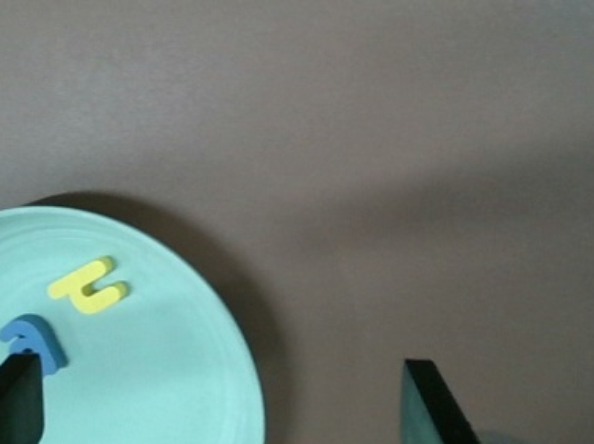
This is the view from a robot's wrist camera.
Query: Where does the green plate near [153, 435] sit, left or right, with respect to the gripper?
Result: left
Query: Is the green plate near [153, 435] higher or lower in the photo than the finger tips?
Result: lower
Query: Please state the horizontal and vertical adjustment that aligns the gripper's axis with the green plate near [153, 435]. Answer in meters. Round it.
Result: left: 0.05, then down: 0.09
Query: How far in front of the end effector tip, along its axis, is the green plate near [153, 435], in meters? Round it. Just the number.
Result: 0.14
